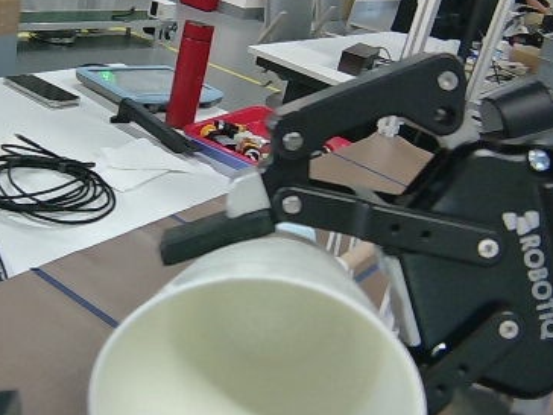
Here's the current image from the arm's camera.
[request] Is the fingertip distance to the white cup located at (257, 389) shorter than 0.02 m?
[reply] no
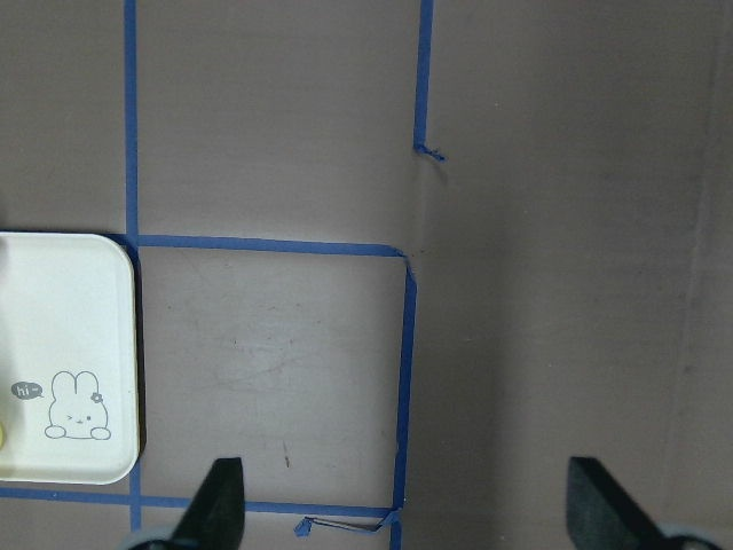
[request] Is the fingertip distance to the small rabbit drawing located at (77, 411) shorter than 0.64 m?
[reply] yes
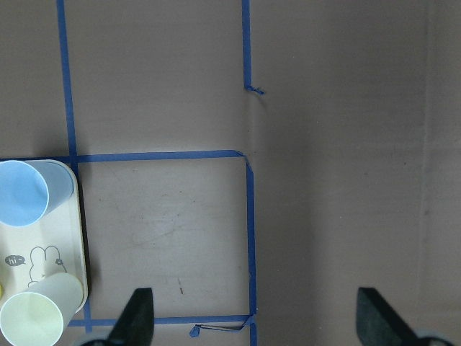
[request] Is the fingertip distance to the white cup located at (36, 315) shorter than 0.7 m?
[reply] yes
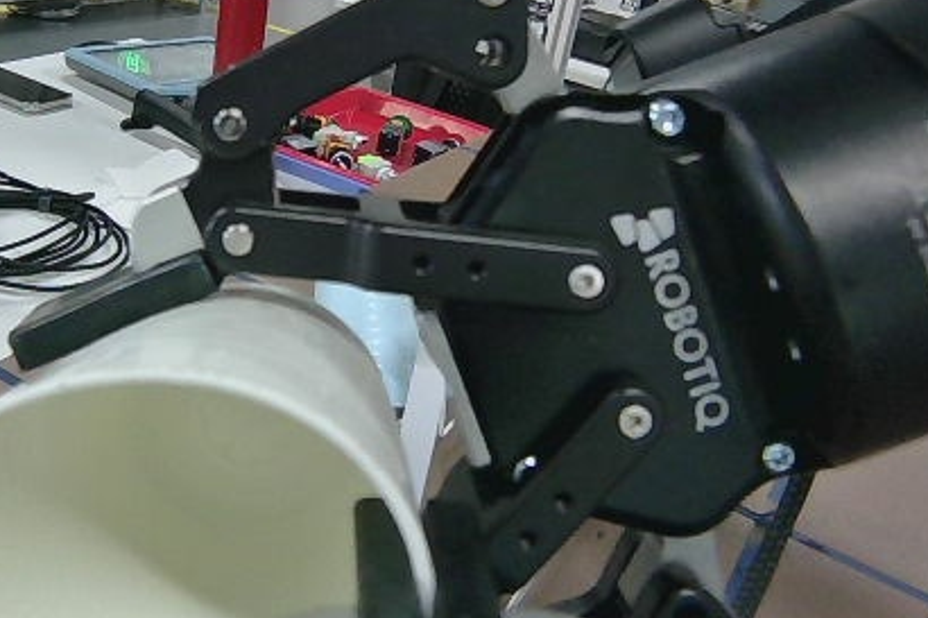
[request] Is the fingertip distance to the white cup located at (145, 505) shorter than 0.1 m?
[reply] yes
